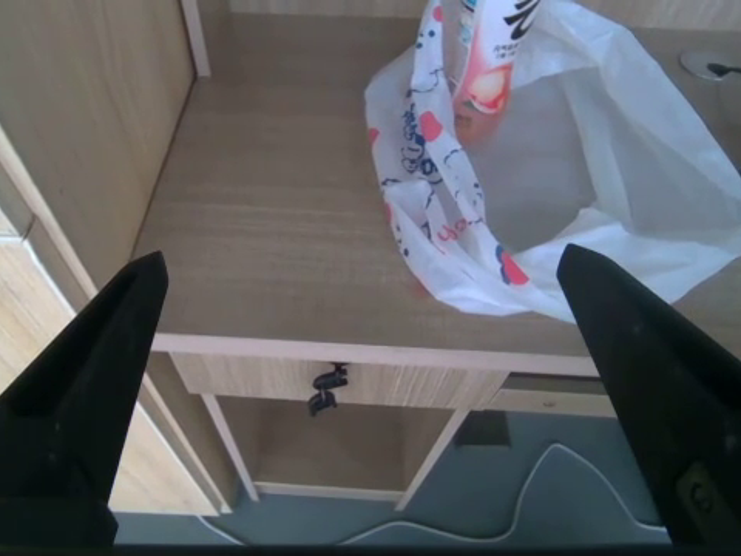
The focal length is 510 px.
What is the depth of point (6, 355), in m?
0.403
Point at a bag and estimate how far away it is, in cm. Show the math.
Position in the image: (622, 170)
Endpoints: (402, 257), (665, 72)
Size in the image = √((665 − 402)² + (257 − 72)²) = 322 px
Physical size ≈ 26.3 cm
Depth = focal length × physical size / size in the image = 510 × 26.3 / 322 = 41.7 cm
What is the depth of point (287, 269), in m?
0.406
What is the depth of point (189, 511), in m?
0.871
